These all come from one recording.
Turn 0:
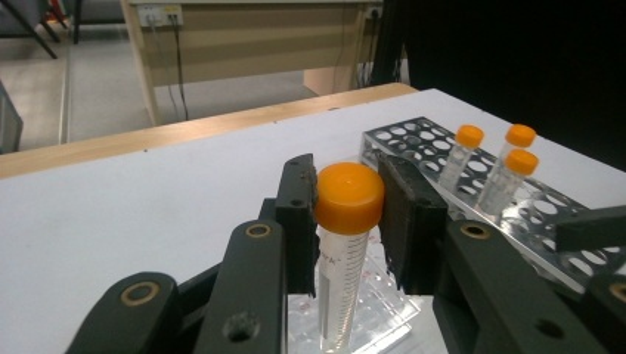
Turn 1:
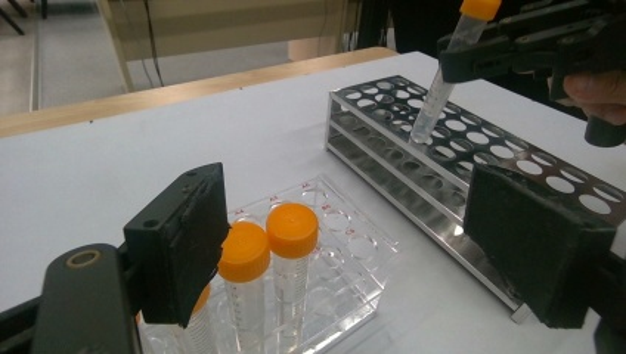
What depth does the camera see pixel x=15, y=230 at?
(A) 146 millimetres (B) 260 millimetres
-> B
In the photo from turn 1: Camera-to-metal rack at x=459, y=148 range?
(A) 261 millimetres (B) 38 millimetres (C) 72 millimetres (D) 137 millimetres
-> A
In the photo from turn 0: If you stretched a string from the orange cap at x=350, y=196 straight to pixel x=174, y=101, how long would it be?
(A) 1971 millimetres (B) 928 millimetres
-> A
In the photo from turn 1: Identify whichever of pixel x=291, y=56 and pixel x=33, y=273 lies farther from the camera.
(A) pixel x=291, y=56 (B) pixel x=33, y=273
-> A
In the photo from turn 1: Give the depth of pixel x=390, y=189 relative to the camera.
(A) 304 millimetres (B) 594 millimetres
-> A
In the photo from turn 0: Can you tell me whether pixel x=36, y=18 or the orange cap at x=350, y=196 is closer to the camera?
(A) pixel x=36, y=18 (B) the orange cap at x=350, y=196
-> B
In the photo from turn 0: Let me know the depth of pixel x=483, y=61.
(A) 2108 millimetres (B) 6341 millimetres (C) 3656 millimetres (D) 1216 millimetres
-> D
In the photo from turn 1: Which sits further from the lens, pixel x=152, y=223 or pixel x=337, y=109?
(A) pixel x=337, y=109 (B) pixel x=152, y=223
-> A
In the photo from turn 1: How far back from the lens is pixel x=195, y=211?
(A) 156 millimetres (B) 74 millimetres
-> B
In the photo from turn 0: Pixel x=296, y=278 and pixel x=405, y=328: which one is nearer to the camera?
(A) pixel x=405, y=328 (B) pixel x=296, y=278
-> B
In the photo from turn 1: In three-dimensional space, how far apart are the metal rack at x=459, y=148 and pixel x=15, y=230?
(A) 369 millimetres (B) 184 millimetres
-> A
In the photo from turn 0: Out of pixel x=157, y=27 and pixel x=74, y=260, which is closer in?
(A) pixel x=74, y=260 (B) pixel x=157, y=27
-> A
